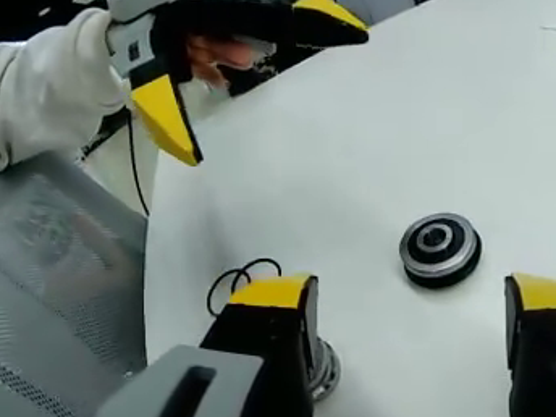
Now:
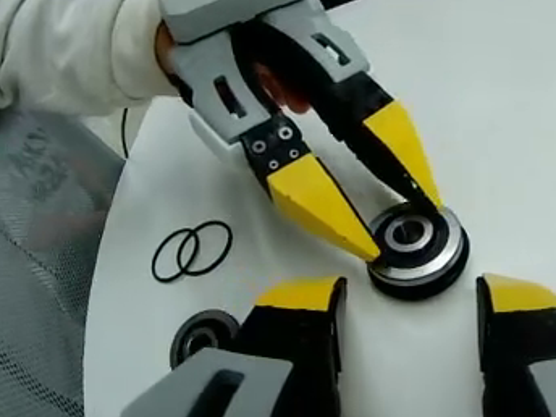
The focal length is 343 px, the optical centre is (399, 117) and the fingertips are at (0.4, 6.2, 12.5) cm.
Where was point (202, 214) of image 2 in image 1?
[246, 254]
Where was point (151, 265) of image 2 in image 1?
[206, 304]
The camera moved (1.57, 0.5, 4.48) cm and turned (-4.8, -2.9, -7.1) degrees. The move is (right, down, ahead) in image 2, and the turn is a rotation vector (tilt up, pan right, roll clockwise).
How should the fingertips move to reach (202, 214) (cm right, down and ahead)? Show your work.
Match in image 1: (246, 254)
Lens distortion: too large to triangulate
Depth by eye ≈ 20.2 cm
Right of the camera ≈ -13.6 cm
Down from the camera ≈ 6.7 cm
Offset = (right, down, depth) - fingertips = (-13.6, 6.7, 20.2) - (0.4, 6.2, 12.5) = (-14.0, 0.5, 7.7) cm
If I closed now, would that point be between the fingertips? no
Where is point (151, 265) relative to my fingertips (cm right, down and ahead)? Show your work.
Match in image 1: (206, 304)
Lens distortion: too large to triangulate
Depth by eye ≈ 16.4 cm
Right of the camera ≈ -16.2 cm
Down from the camera ≈ 9.7 cm
Offset = (right, down, depth) - fingertips = (-16.2, 9.7, 16.4) - (0.4, 6.2, 12.5) = (-16.6, 3.5, 3.9) cm
If I closed now, would that point be between the fingertips? no
